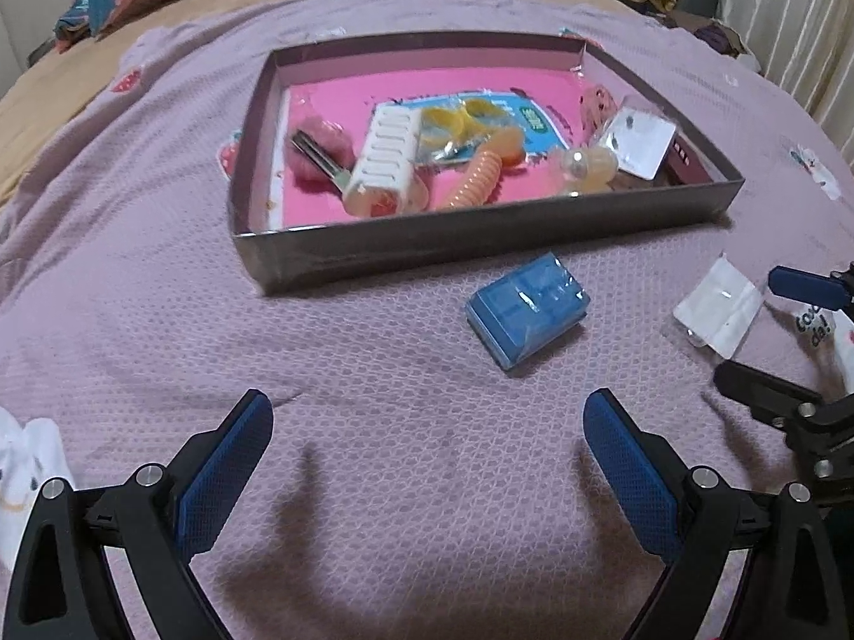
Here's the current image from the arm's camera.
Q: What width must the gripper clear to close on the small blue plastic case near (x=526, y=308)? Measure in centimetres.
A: ~3.3 cm
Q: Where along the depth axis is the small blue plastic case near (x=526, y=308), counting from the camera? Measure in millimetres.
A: ~148 mm
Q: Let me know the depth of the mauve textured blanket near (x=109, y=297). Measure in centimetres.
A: ~16.5 cm
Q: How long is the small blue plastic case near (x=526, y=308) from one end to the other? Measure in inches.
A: ~1.8 in
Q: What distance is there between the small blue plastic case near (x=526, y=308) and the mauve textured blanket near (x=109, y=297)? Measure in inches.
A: ~8.5 in
